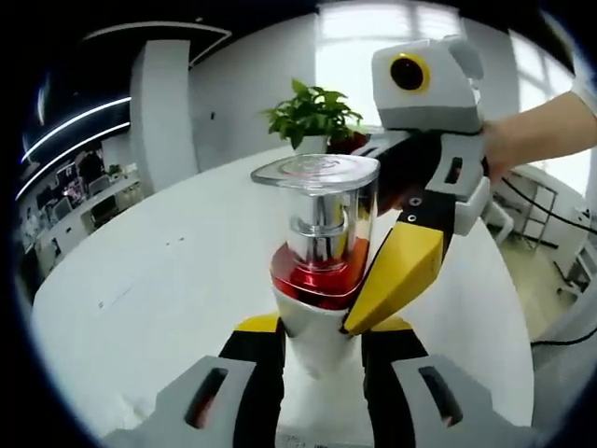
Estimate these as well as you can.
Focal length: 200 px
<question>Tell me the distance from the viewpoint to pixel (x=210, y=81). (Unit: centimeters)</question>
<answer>The depth is 205.0 centimeters.</answer>
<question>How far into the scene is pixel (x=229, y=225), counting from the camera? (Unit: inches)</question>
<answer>Roughly 14.7 inches from the viewpoint.</answer>
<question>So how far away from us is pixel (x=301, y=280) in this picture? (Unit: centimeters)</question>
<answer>It's roughly 6.9 centimeters from the lens.</answer>
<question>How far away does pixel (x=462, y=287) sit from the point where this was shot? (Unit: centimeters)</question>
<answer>Looks like 20.8 centimeters.</answer>
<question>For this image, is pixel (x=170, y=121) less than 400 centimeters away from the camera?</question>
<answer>Yes</answer>
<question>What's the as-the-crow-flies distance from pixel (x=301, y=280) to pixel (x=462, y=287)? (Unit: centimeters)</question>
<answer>The distance is about 25.3 centimeters.</answer>
